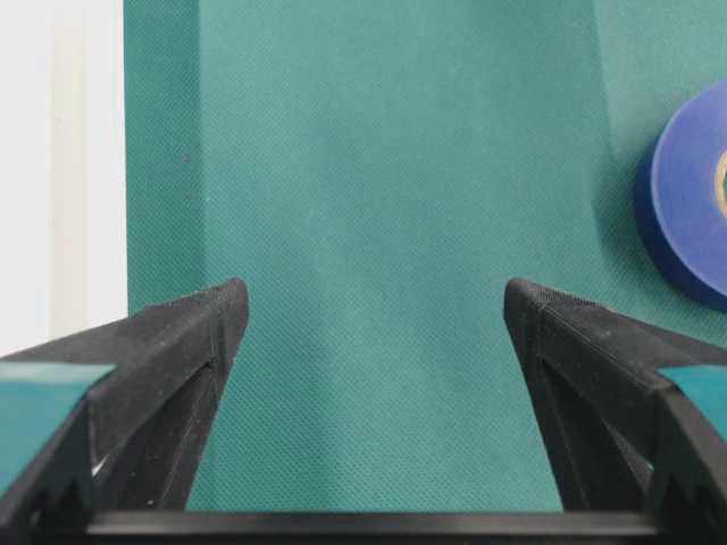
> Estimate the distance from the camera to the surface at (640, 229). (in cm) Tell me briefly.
The camera is 23.2 centimetres from the surface at (640, 229).
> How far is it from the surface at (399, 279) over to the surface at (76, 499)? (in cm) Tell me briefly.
Approximately 15.4 centimetres.
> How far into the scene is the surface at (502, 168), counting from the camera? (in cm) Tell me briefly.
Close to 24.2 centimetres.
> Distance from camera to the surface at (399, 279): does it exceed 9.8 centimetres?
Yes.
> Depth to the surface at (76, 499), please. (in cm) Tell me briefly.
About 9.3 centimetres from the camera.
